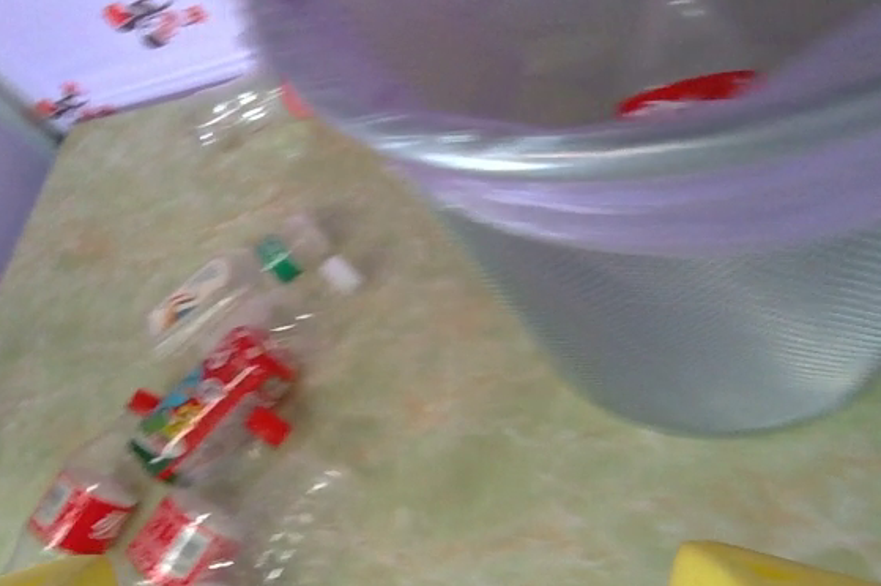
Q: Facing the lens head-on, would the red label located at (x=175, y=548) be off to your right or left?
A: right
Q: If the red label located at (x=175, y=548) and the bottle located at (x=689, y=57) swapped places, which one would move leftward in the picture, the red label located at (x=175, y=548) or the bottle located at (x=689, y=57)?
A: the bottle
Q: In the camera view, which side of the bottle located at (x=689, y=57), left or right, faces away from the gripper?
A: right
